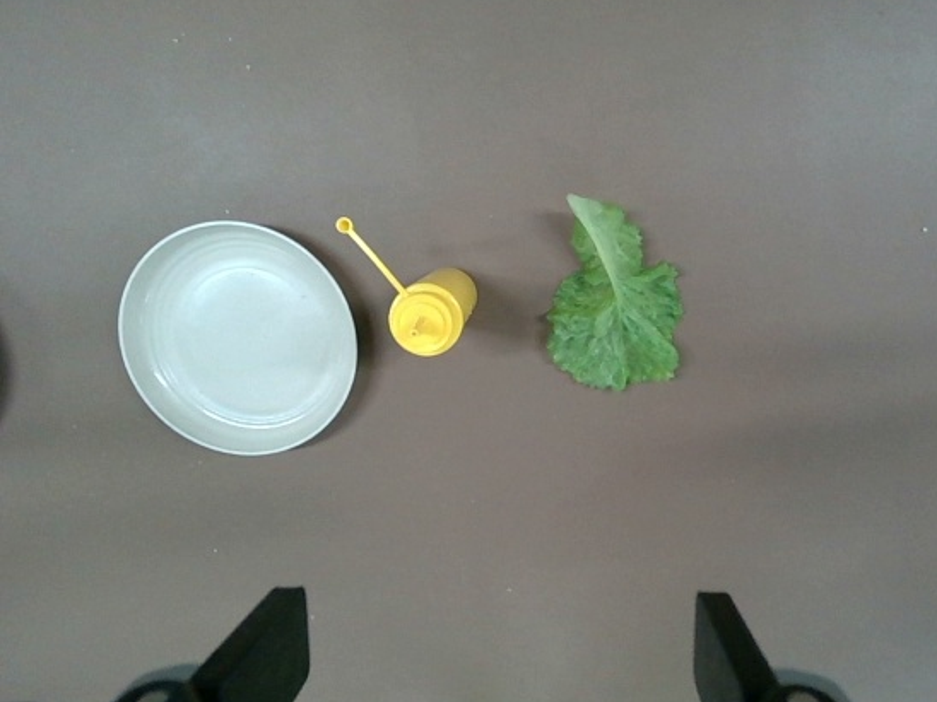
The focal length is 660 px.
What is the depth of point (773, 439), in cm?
59.2
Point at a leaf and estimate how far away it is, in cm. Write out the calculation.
Position in the image: (618, 311)
Edge pixels: (609, 386), (621, 211)
Apparent span = √((621 − 609)² + (386 − 211)²) = 175 px
Actual span ≈ 14.7 cm
Distance from the camera = focal length × actual span ÷ apparent span = 660 × 14.7 ÷ 175 = 55.4 cm
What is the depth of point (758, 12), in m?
0.51
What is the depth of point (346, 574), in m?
0.62
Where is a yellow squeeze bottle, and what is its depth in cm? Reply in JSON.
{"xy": [431, 311], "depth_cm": 41.6}
